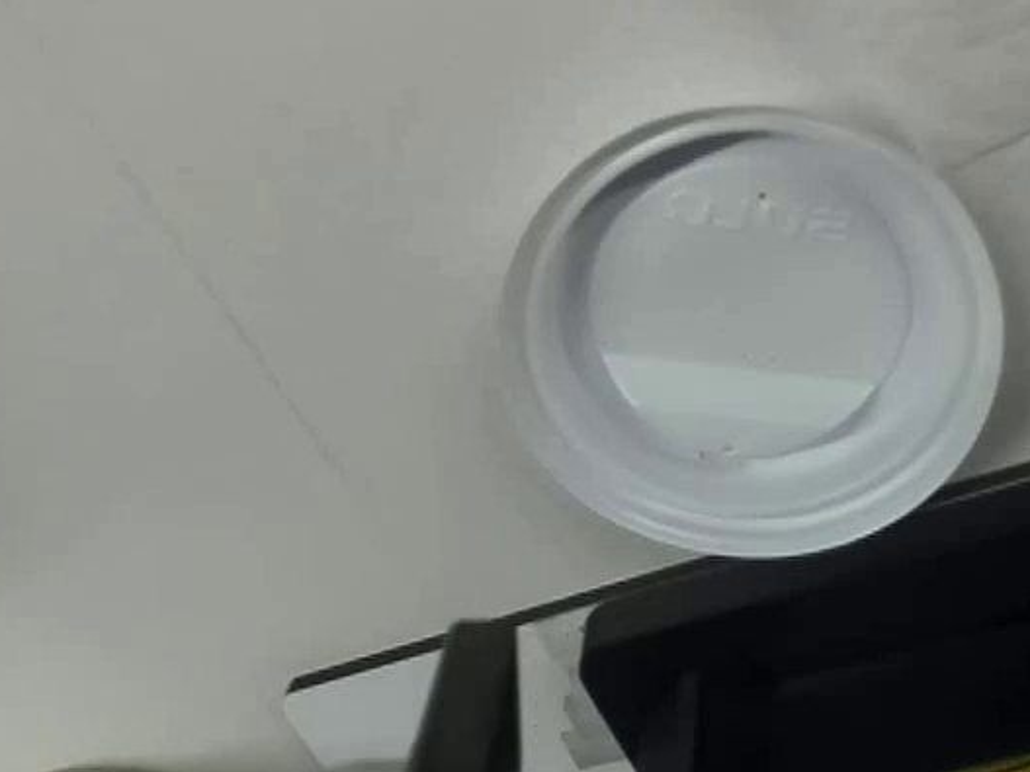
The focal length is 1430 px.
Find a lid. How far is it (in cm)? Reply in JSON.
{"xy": [749, 331], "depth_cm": 27.5}
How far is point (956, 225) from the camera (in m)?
0.246
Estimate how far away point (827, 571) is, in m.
0.290
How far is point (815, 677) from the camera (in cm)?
30.0
